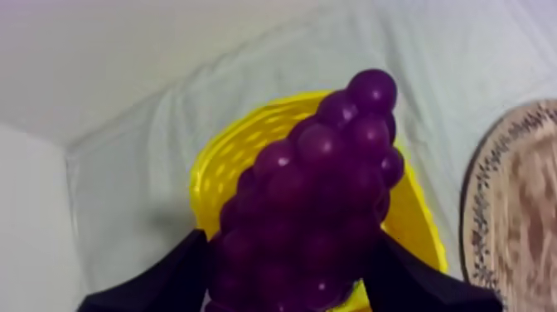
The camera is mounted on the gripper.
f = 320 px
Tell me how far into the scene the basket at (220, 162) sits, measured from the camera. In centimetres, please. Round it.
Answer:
about 29 cm
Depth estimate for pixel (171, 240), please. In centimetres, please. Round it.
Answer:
about 40 cm
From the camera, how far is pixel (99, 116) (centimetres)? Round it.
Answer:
about 46 cm
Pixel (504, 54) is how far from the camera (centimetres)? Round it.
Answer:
about 34 cm
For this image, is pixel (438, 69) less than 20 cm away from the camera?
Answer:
no
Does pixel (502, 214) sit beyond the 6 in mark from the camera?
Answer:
yes
